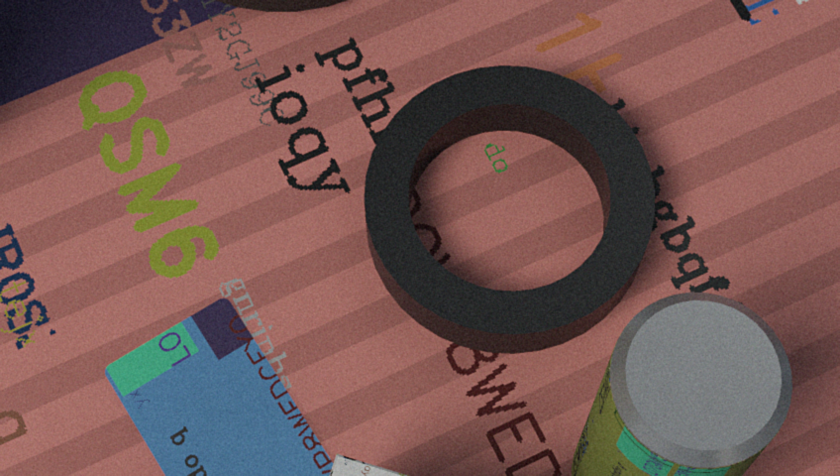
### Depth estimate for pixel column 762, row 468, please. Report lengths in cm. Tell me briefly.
58.9 cm, roughly.

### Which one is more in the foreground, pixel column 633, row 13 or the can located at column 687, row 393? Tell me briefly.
The closer one is the can located at column 687, row 393.

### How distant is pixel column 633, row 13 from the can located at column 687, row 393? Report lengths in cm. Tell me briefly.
It comes to 24.0 cm.

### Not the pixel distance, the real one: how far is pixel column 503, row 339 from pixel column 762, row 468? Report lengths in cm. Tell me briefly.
It comes to 10.6 cm.

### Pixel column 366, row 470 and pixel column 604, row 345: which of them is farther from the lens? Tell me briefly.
Pixel column 604, row 345 is further away.

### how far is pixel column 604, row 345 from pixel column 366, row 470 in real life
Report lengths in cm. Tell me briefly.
13.6 cm

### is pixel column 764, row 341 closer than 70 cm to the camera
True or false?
true

